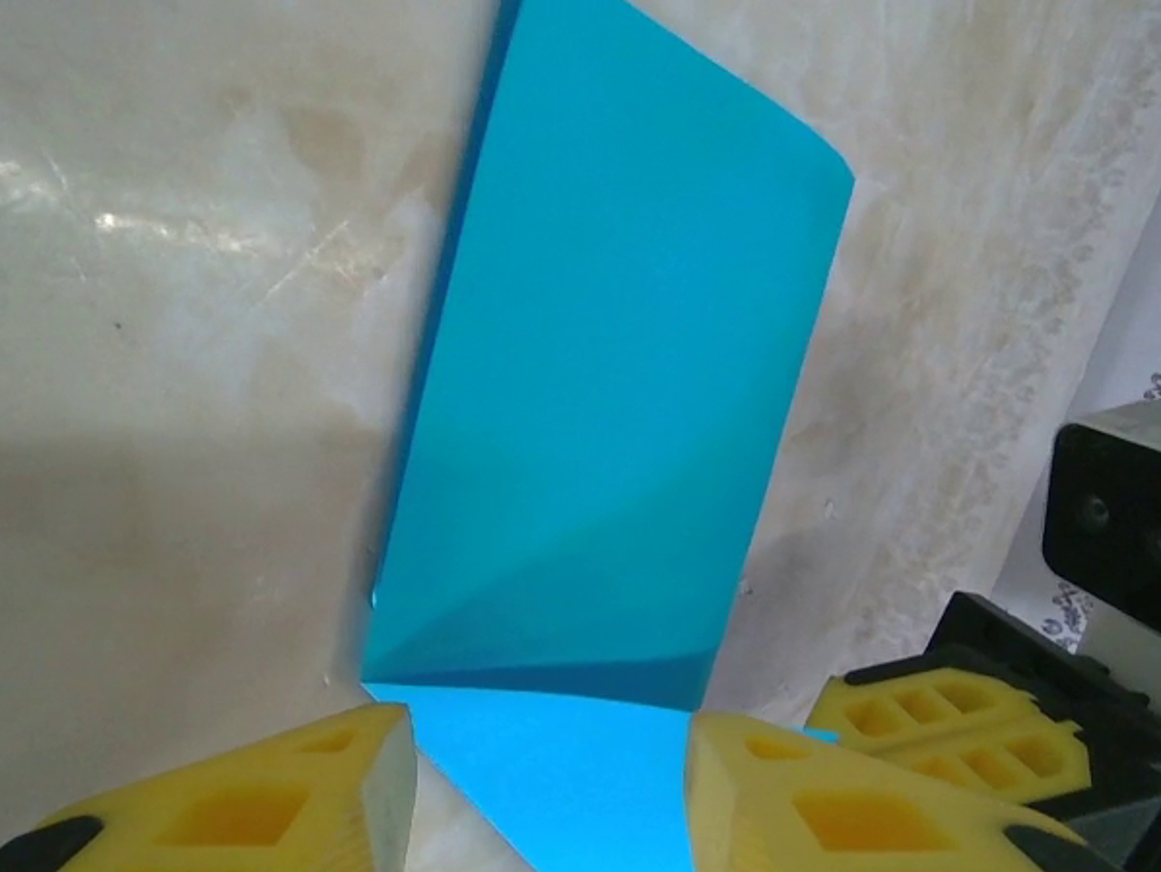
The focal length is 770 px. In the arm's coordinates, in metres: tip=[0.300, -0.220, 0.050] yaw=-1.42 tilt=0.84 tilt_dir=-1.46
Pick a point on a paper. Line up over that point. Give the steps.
Paper: pixel (645, 226)
Going straight down, the gripper lands at: (388, 630)
Gap right in the image ≈ 0.054 m
Gap up in the image ≈ 0.051 m
Image right, in the arm's axes = (cos(yaw), sin(yaw)) = (cos(-1.42), sin(-1.42)) = (0.150, -0.989)
Image up, in the arm's axes = (-sin(yaw), cos(yaw)) = (0.989, 0.150)
Move = gap right · image right + gap up · image up = 0.054 · (0.150, -0.989) + 0.051 · (0.989, 0.150) = (0.059, -0.046) m
New position = tip + move = (0.300, -0.220) + (0.059, -0.046) = (0.359, -0.266) m
Distance to move = √(0.059² + (-0.046)²) = 0.075 m
Lined up to begin with (within 0.02 m)? 0.075 ≥ 0.02, so no
